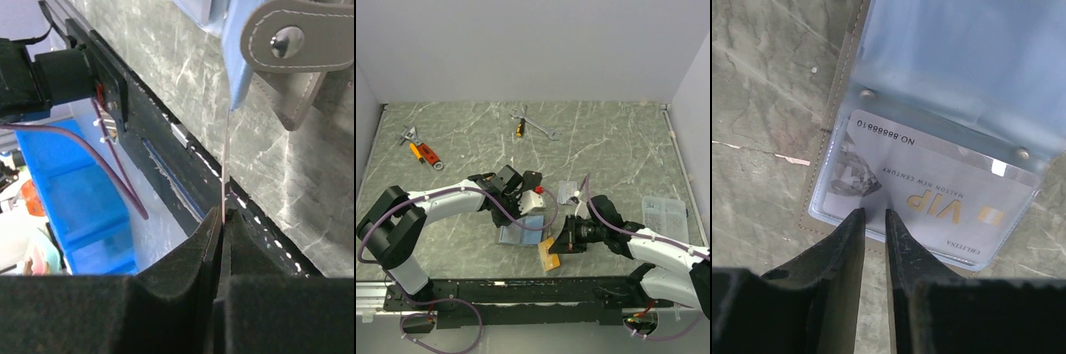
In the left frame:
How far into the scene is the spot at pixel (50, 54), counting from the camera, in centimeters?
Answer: 43.9cm from the camera.
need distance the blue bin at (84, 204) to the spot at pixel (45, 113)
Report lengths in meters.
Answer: That's roughly 0.223m.
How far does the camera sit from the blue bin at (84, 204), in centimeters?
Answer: It's about 63.2cm away.
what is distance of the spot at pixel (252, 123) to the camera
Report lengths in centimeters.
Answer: Close to 20.3cm.
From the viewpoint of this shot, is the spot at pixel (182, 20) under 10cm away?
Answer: No
